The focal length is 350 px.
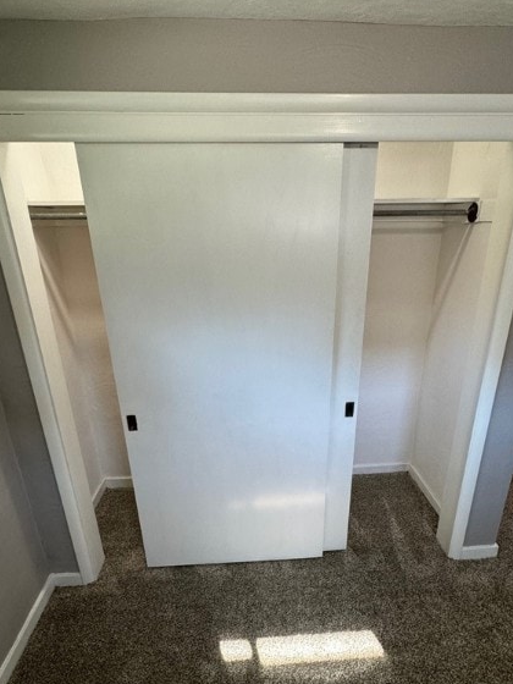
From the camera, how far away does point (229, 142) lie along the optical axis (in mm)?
1196

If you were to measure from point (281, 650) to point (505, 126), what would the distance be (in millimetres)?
2105

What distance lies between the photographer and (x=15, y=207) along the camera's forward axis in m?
1.27

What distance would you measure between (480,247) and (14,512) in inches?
91.7

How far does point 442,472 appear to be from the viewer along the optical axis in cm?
195

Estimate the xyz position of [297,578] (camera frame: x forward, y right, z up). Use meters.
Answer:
(1.65, 0.20, -1.15)

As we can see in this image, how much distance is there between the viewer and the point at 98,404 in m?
2.12

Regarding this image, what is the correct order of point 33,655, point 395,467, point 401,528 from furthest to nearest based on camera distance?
1. point 395,467
2. point 401,528
3. point 33,655

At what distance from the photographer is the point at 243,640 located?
1.39m

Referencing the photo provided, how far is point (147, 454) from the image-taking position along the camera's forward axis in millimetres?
1540

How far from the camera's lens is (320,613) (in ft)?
4.86

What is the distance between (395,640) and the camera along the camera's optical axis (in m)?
1.37

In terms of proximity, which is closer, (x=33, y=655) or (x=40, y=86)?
(x=40, y=86)

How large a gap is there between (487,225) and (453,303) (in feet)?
1.40

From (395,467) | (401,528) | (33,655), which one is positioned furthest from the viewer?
(395,467)

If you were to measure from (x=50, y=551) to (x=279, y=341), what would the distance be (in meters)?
1.43

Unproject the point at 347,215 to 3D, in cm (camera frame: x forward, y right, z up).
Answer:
(131, 34, 46)

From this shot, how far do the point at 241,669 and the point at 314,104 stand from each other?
2035 mm

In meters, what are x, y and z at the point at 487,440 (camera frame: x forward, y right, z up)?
(1.53, 1.04, -0.45)

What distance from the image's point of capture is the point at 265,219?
1277mm

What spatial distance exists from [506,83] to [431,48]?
28 cm

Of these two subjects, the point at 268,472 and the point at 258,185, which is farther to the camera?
the point at 268,472
